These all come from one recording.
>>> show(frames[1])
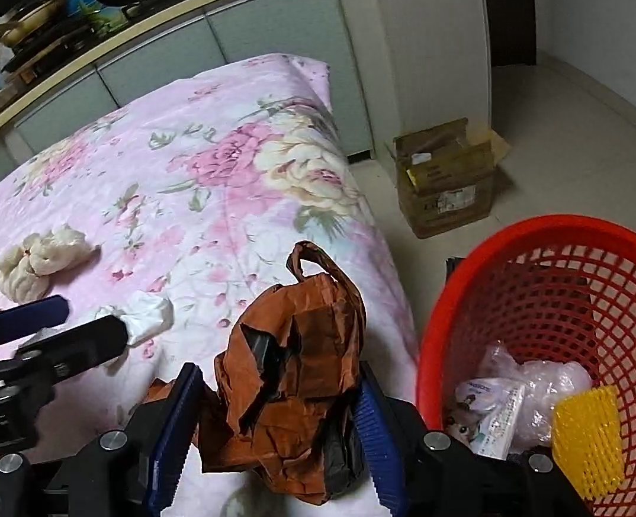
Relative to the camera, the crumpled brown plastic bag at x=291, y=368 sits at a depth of 3.9 inches.
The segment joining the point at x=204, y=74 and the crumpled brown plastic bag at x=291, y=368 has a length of 18.8 inches.
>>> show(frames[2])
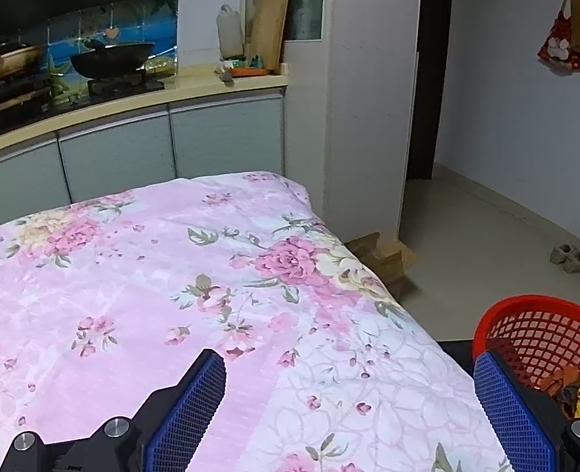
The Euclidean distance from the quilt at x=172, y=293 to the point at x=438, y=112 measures 93.6 inches.
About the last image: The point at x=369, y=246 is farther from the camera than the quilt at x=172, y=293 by 35.7 inches.
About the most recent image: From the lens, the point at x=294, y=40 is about 40.2 inches away.
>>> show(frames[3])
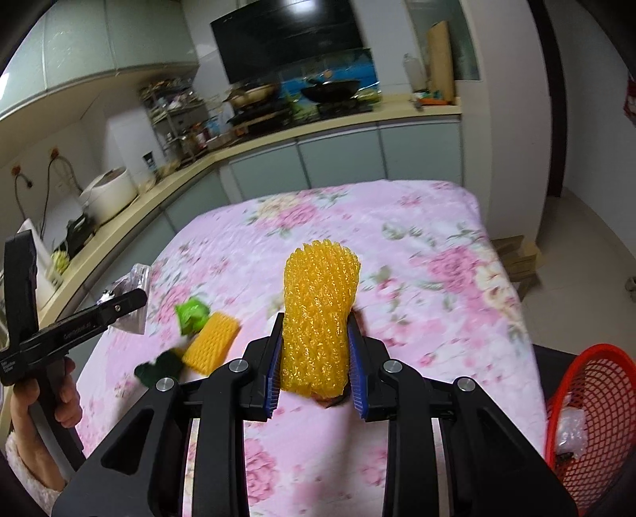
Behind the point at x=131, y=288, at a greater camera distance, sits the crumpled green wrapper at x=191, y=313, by 3.7 inches.
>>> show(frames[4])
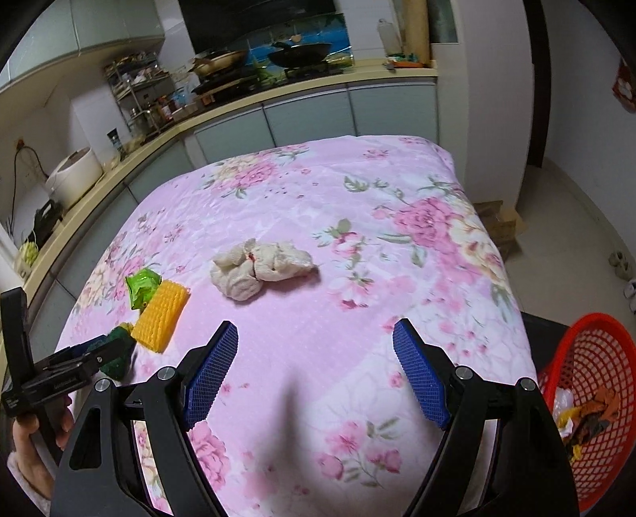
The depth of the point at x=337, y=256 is 9.0 inches.
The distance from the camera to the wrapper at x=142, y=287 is 9.4 inches.
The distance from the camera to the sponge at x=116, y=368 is 6.8 inches.
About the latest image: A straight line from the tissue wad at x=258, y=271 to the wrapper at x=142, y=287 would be 6.5 inches long.
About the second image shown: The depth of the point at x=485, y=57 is 70.0 inches.
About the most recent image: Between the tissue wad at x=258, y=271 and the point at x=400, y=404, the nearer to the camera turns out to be the point at x=400, y=404.
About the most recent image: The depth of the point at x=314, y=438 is 5.0 inches.
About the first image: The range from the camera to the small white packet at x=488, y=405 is 8.4 inches.
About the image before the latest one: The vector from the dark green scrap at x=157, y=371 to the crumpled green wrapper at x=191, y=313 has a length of 3.6 inches.
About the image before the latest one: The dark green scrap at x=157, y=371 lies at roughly 8.5 inches from the camera.
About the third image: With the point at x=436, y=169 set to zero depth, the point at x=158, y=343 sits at -26.8 inches.
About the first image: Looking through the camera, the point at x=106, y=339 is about 5.3 inches away.
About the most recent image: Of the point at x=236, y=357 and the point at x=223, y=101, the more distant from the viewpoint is the point at x=223, y=101.
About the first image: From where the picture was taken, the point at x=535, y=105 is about 56.1 inches away.
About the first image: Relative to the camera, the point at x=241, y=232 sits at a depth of 7.9 inches.
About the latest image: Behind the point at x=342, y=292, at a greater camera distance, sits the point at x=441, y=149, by 8.7 inches.
